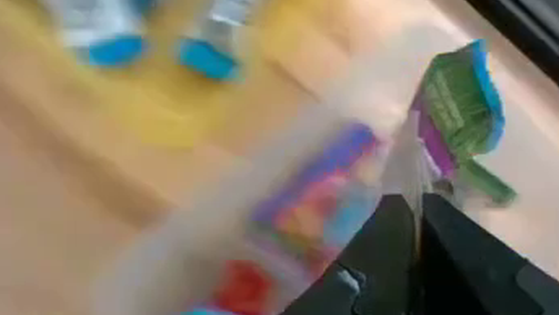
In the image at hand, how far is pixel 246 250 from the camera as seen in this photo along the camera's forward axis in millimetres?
254

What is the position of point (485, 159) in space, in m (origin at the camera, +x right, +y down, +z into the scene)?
(0.109, 0.002, 0.268)

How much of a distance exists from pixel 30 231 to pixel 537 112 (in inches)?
11.10

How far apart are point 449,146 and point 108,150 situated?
18.7cm

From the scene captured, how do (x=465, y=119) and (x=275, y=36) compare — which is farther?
(x=275, y=36)

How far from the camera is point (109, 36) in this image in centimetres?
26.0

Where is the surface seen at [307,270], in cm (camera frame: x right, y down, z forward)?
(1.4, 5.1, 24.6)

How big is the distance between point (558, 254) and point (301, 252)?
0.128 m

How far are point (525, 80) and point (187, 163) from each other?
0.215 metres

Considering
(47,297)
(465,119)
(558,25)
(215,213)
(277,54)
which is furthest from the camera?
(558,25)

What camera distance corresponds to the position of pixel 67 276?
243 mm

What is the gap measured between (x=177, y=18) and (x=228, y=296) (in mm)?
142

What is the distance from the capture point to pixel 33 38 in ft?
0.882

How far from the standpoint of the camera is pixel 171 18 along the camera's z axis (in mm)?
283

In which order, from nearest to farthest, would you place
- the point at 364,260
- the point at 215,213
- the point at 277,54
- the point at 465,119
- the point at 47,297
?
the point at 364,260
the point at 465,119
the point at 47,297
the point at 215,213
the point at 277,54

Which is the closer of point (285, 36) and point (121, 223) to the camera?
point (121, 223)

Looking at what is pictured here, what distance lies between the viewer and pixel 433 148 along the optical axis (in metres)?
0.113

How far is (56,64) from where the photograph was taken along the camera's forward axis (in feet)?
0.877

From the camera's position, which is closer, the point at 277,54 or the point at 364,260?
the point at 364,260

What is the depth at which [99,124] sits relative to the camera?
0.263 meters

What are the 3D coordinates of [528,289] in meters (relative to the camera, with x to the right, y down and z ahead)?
(0.032, 0.017, 0.064)

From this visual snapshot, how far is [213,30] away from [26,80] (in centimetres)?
8.7

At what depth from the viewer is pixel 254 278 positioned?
0.808 feet
